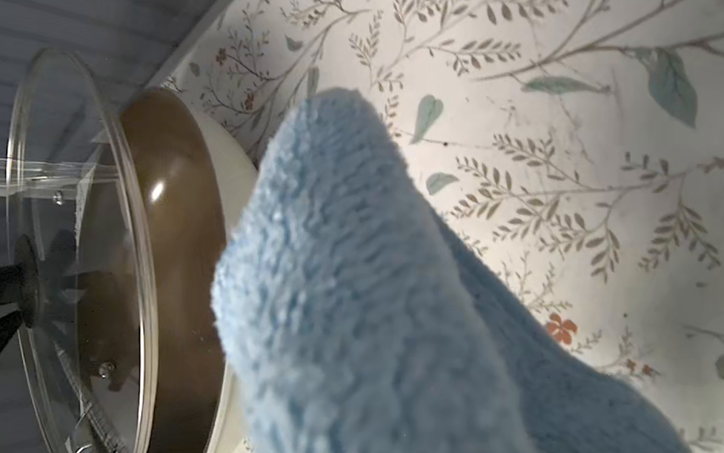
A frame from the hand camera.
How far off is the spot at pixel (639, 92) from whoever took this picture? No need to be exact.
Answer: 22 cm
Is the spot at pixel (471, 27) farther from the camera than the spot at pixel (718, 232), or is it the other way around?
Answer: The spot at pixel (471, 27)
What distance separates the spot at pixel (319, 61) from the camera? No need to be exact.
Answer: 38 cm
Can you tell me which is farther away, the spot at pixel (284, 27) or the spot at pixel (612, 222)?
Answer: The spot at pixel (284, 27)
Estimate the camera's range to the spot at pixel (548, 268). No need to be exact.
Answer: 25 cm
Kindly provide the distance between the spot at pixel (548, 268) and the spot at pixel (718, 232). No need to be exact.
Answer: 7 cm
